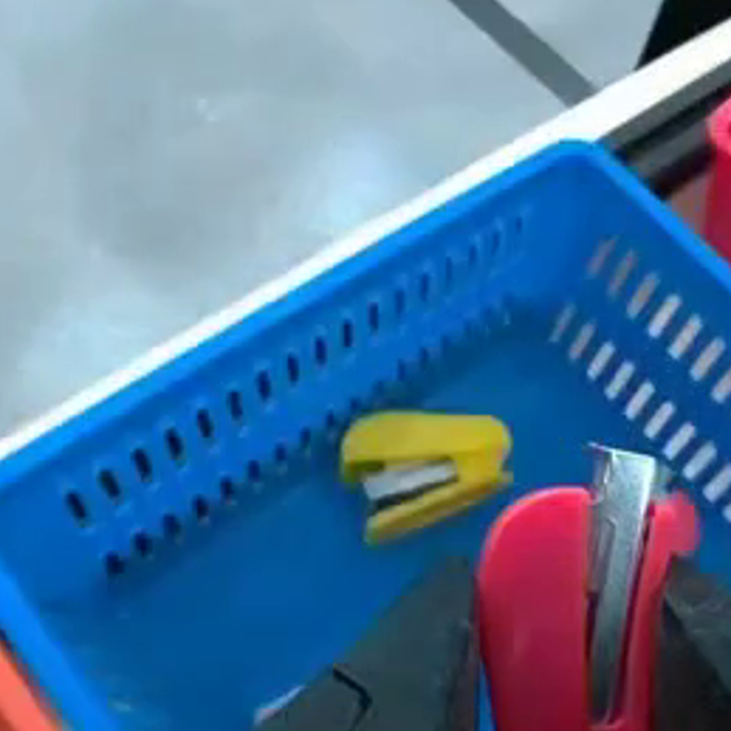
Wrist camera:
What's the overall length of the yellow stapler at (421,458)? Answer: approximately 0.036 m
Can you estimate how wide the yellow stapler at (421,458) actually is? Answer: approximately 0.024 m
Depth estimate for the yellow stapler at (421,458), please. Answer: approximately 0.202 m
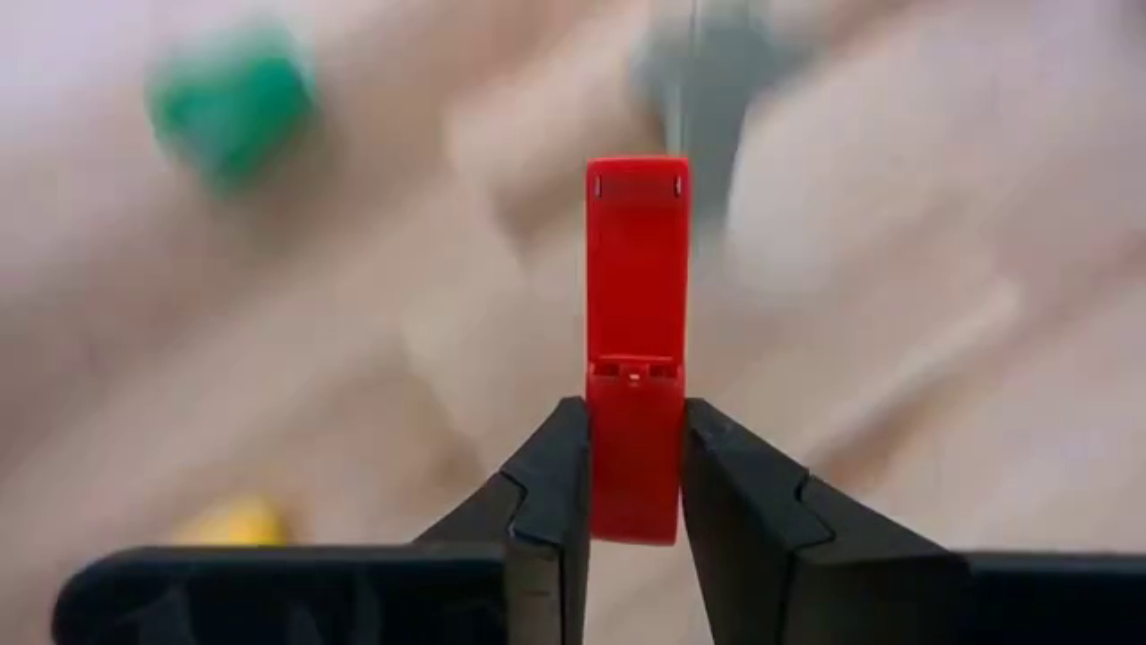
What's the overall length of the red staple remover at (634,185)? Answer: approximately 0.062 m
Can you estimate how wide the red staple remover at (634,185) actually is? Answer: approximately 0.015 m
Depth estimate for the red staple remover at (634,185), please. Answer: approximately 0.091 m
